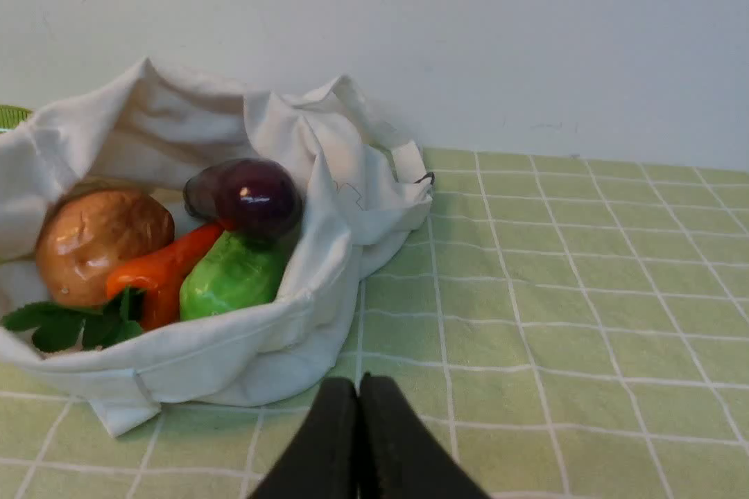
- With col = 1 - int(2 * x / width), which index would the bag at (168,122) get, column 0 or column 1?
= column 1
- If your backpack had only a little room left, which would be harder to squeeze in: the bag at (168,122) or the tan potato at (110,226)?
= the bag
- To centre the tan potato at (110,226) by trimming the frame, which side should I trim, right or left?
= right
